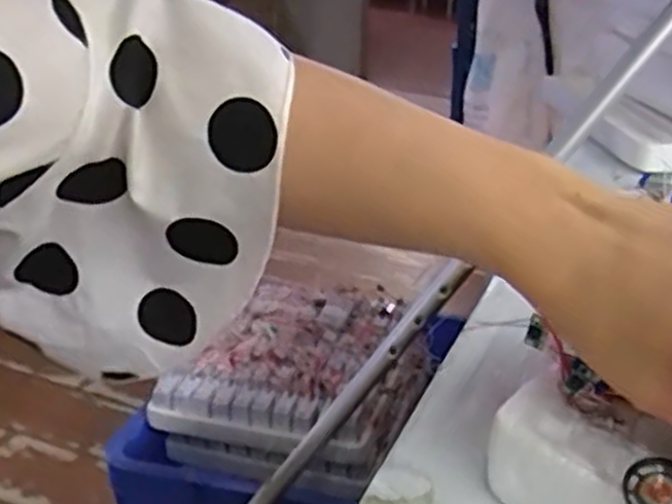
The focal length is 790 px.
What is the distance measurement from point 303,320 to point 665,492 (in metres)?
0.88

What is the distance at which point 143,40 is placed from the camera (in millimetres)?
350

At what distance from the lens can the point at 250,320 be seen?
1.13 meters

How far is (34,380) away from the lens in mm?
1679

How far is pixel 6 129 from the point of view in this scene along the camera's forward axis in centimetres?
31.9

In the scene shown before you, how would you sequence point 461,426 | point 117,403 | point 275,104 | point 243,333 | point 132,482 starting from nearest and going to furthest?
point 275,104
point 461,426
point 132,482
point 243,333
point 117,403

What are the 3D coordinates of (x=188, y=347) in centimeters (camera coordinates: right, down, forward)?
(-7.3, 4.8, 41.6)

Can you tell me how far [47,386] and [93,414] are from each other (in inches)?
5.20

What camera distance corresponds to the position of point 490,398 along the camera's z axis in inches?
15.80

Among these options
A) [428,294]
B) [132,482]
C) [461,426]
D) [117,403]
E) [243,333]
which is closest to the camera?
[461,426]

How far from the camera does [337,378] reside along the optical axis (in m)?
1.02

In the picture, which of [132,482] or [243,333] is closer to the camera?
[132,482]

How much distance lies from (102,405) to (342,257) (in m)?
0.87

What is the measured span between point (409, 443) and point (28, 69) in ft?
0.73

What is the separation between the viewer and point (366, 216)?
33.0cm

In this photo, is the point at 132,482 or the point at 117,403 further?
the point at 117,403

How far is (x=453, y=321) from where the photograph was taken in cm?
123.8

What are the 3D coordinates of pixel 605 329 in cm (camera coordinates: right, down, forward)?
(9.3, 2.7, 26.4)

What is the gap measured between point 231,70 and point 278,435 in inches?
27.14

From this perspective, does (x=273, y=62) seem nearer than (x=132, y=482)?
Yes

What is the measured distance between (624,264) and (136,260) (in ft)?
0.78

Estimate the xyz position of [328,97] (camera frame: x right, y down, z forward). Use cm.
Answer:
(-0.2, -6.6, 33.8)

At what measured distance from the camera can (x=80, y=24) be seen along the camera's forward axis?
338mm
